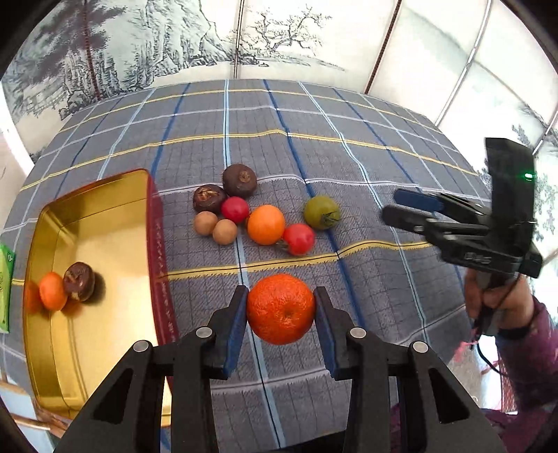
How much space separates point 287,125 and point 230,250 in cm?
25.9

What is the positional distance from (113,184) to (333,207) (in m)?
0.244

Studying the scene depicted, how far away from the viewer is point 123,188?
192 millimetres

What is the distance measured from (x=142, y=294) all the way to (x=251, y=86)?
0.514m

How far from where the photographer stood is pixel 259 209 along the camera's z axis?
20.3cm

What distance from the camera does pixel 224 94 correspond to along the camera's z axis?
15.63 inches

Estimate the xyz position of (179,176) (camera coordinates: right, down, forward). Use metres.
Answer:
(-0.129, -0.076, 0.248)

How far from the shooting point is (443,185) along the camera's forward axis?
356mm

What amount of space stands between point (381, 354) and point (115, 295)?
8.78 inches

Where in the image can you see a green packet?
(5, 282)

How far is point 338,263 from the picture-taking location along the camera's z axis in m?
0.220

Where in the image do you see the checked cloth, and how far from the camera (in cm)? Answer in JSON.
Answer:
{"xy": [349, 167], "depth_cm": 30.9}

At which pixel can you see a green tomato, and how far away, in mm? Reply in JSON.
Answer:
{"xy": [322, 213], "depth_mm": 214}

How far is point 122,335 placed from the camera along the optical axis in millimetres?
144

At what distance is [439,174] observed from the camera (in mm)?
379

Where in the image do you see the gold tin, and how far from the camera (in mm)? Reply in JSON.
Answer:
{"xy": [105, 216], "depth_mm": 199}

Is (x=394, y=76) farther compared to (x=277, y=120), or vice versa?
(x=394, y=76)

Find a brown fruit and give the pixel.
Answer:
(79, 281)

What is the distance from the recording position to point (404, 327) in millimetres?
171

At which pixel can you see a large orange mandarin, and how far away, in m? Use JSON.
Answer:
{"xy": [281, 308], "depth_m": 0.099}

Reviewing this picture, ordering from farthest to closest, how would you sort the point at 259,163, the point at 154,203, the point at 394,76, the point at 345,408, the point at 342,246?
the point at 394,76, the point at 259,163, the point at 342,246, the point at 154,203, the point at 345,408

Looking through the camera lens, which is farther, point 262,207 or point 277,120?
point 277,120

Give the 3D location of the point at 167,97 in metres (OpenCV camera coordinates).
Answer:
(-0.267, -0.328, 0.378)
